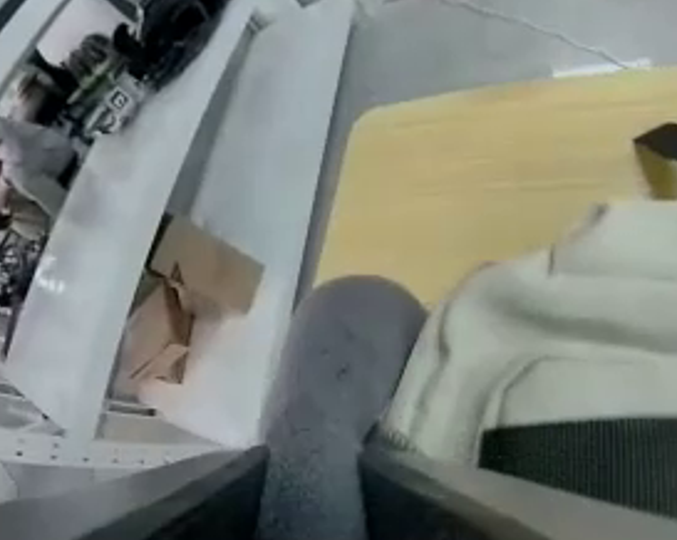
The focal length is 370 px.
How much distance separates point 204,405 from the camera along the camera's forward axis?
1043 millimetres

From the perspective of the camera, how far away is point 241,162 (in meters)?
1.384

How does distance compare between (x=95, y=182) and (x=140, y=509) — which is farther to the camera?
(x=95, y=182)

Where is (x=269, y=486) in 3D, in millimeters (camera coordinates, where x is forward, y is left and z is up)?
(96, 19, -61)

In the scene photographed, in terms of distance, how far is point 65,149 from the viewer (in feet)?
5.925

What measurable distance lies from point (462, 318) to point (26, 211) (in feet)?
8.108

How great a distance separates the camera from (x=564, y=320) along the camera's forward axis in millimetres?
107

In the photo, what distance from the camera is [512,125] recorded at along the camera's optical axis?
245 mm

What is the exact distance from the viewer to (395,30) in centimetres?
150.7

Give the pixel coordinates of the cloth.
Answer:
(328, 395)

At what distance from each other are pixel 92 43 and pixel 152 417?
358.3 centimetres

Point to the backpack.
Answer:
[646,310]

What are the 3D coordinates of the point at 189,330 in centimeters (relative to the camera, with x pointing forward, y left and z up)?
(113.9, 47.4, -19.5)

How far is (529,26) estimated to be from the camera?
1157 millimetres

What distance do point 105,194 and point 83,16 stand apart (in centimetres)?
349.8

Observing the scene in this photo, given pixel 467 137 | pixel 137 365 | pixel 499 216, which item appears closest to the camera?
pixel 499 216

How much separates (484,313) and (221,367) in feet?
3.454

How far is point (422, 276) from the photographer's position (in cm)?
24.6
